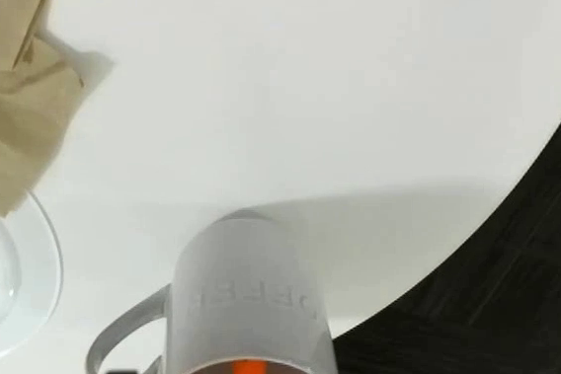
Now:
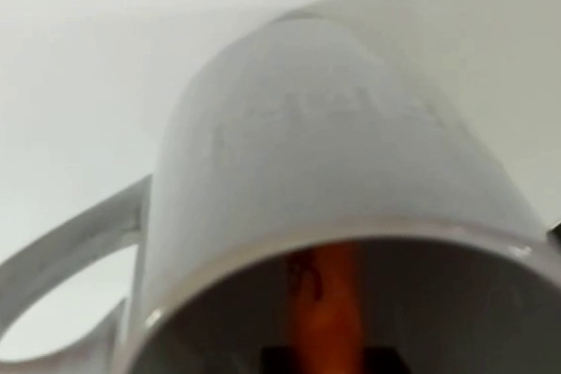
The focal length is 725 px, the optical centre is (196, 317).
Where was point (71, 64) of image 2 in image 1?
[130, 224]
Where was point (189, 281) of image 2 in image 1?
[187, 366]
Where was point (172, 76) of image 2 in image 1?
[179, 233]
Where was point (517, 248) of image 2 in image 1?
[296, 362]
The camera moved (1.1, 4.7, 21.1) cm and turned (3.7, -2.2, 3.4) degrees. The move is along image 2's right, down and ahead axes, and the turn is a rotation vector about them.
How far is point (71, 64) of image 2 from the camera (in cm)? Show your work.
In image 1: (130, 224)
Lens distortion: small
Without the rotation = (130, 224) rotated by (-3.7, 2.2, -3.4) degrees = (154, 275)
Parallax in y = 275 - 64 = 211 px
Pixels from centre = 275 - 317 = -42 px
Depth = (focal length * move down - pixels from centre * move ahead) / parallax = (725 * 4.7 - (-42) * 21.1) / 211 = (3407.5 - (-886.2)) / 211 = 4293.7 / 211 = 20.3 cm
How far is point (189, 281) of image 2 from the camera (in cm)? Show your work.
In image 1: (187, 366)
Lens distortion: small
Without the rotation = (187, 366) rotated by (-3.7, 2.2, -3.4) degrees = (219, 413)
Parallax in y = 413 - 281 = 132 px
Pixels from centre = 413 - 317 = 96 px
Depth = (focal length * move down - pixels from centre * move ahead) / parallax = (725 * 4.7 - 96 * 21.1) / 132 = (3407.5 - 2025.6) / 132 = 1381.9 / 132 = 10.5 cm
